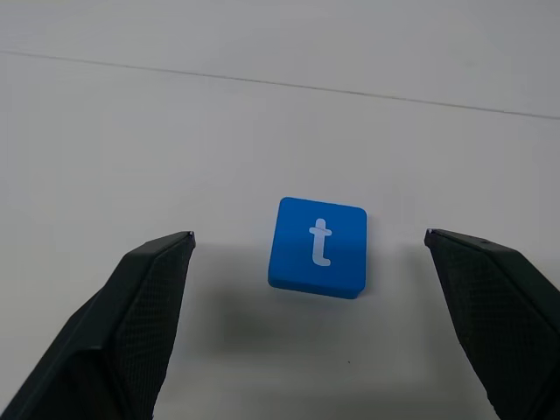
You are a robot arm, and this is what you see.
Query: Which is the far one, point 322,189 or point 516,294?
Result: point 322,189
Query: What is the depth value of point 461,314? Measure in cm.
Result: 8.4 cm
Query: Depth estimate for point 254,294, please. Measure in cm.
Result: 12.9 cm
